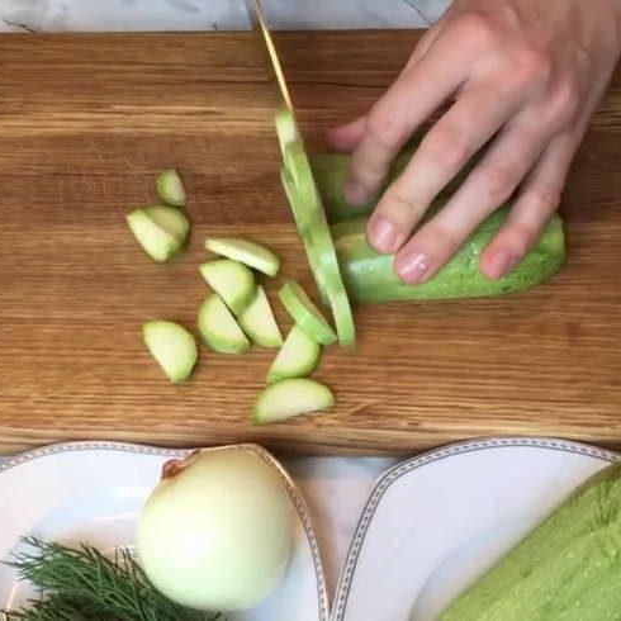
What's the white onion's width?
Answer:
81 mm
